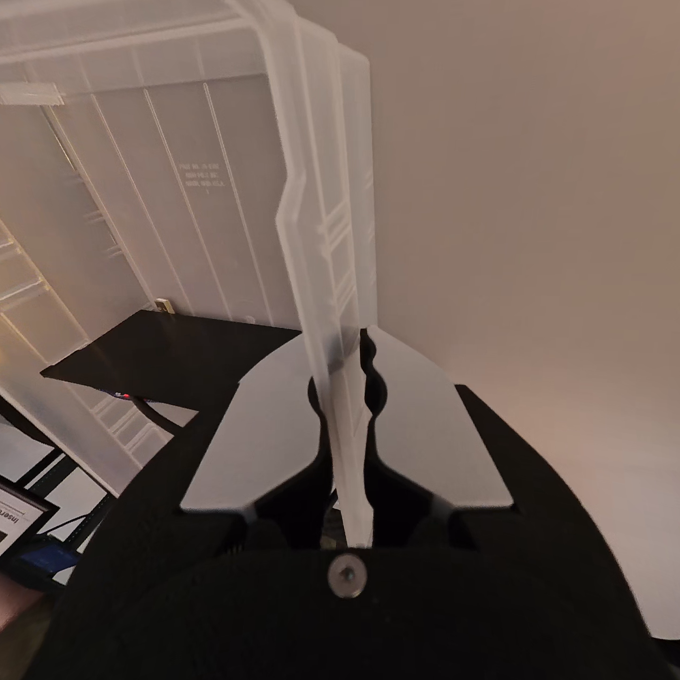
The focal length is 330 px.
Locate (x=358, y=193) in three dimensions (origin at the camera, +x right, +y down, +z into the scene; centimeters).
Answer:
(0.8, -5.6, 12.6)

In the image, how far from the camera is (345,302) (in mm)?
117

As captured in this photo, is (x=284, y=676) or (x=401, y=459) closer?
(x=284, y=676)

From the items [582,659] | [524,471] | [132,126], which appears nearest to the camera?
[582,659]

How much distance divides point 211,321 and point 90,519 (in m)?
2.280

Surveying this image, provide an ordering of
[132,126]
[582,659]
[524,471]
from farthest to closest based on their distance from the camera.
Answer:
[132,126] → [524,471] → [582,659]

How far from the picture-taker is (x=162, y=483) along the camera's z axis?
69 millimetres

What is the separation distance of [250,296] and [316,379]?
13.5 centimetres

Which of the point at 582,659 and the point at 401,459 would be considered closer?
the point at 582,659

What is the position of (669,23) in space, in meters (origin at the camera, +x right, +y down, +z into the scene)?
(0.097, -0.092, 0.094)

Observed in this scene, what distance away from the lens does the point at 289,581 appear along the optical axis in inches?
1.93

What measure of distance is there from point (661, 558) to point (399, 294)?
30.2cm

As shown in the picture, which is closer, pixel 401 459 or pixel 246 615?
pixel 246 615

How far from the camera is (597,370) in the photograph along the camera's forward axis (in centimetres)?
16.6

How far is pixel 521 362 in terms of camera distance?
0.590 feet

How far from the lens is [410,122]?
13.2 centimetres

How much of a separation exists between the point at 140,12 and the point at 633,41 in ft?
0.470

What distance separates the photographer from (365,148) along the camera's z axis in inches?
5.12

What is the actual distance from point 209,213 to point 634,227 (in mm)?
202

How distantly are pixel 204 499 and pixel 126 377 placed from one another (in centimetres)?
15.4

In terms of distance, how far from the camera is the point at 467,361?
19.3cm

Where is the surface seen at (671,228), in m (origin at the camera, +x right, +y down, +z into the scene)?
(0.127, -0.043, 0.121)

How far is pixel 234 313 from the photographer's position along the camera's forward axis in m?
0.233
